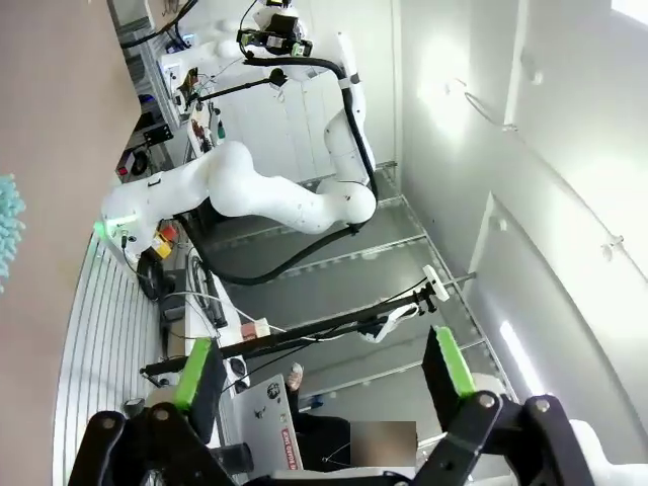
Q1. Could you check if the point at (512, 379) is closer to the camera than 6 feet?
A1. No

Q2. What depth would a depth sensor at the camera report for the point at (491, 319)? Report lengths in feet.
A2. 9.5

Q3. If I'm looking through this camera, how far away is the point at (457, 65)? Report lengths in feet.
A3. 7.8

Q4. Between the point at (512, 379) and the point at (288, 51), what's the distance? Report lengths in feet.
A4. 9.5

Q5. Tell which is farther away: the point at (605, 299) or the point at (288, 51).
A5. point at (605, 299)

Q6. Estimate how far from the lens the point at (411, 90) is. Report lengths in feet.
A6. 11.1

